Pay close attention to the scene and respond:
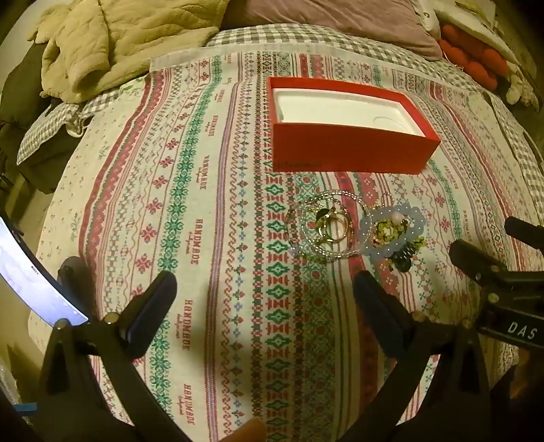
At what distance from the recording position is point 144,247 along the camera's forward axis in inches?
6.53

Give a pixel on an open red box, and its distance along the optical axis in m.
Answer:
(349, 149), 0.169 m

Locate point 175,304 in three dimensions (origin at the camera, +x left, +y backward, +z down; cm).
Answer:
(6.9, -14.2, 7.0)

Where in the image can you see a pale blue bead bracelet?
(393, 231)

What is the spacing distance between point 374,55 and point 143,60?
0.50 meters

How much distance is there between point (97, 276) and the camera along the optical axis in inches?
6.59

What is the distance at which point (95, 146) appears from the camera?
27.2 cm

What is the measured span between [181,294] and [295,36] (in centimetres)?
49.2

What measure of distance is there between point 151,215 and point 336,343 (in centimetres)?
19.3

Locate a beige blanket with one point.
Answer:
[113, 38]

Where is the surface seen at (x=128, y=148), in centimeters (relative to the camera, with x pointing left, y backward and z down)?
(20.0, -25.1, -9.9)

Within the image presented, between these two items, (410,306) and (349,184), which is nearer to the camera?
(410,306)

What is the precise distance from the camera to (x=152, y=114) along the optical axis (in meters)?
0.28

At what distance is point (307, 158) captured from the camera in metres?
0.18

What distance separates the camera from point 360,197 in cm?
18.2

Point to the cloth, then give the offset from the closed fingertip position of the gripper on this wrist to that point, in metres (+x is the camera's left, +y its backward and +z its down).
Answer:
[204, 237], offset (0.050, -0.041, -0.015)

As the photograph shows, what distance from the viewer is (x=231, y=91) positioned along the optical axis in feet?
0.86

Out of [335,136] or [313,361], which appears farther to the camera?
[335,136]

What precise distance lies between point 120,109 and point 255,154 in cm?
35.1

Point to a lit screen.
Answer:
(30,275)

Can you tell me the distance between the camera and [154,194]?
0.19 metres

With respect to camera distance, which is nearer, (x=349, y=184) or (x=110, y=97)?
(x=349, y=184)
